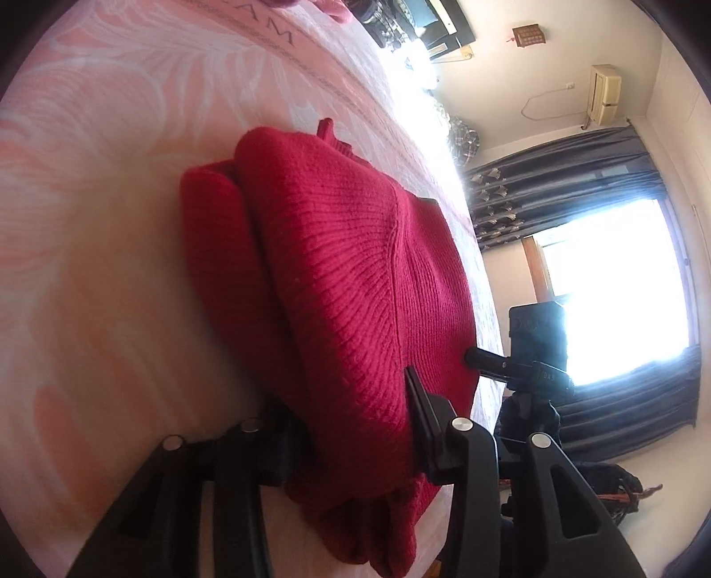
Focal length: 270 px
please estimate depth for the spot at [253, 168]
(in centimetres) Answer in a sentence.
Measured from the camera, the spot at [253, 168] is 8.5 centimetres away.
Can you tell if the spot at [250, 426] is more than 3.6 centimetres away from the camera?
yes
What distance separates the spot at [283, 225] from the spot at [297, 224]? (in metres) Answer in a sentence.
The vector from the spot at [283, 225] to the spot at [297, 224] has a length of 0.005 metres.
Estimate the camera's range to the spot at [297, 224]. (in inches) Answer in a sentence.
The range from the camera to the spot at [297, 224] is 3.3 inches.
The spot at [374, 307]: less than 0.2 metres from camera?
yes
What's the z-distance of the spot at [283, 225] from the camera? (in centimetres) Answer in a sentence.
The spot at [283, 225] has a depth from the camera of 8.1 centimetres.
